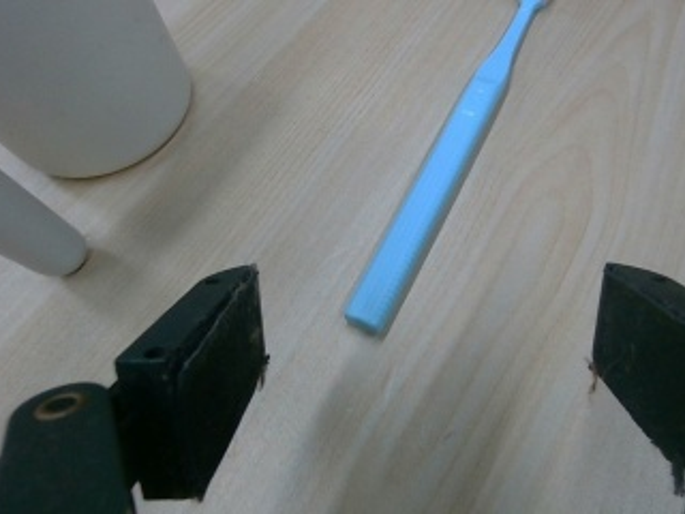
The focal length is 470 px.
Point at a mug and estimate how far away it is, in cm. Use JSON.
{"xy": [65, 73], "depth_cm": 13.3}
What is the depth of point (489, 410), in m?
0.127
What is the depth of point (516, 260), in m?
0.147
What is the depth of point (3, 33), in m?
0.117
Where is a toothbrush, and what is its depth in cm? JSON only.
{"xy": [401, 251], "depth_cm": 14.4}
